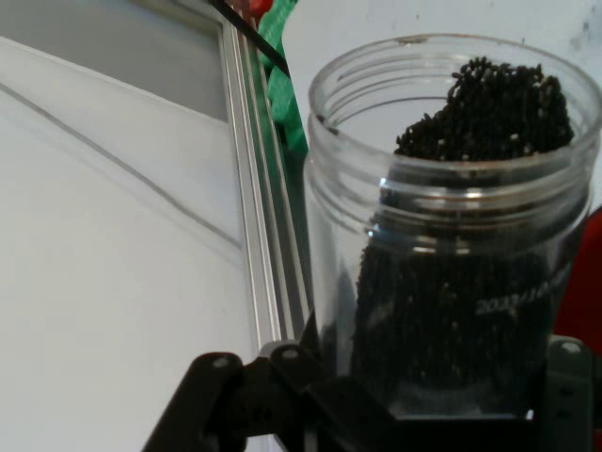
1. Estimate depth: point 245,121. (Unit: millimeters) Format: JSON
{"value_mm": 884}
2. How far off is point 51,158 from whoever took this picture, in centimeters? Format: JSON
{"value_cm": 71.4}
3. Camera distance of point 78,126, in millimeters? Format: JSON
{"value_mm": 770}
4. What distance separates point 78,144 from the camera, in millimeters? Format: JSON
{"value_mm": 751}
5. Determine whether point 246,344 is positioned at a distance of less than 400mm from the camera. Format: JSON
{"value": false}
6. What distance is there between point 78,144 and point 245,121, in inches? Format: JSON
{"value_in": 9.8}
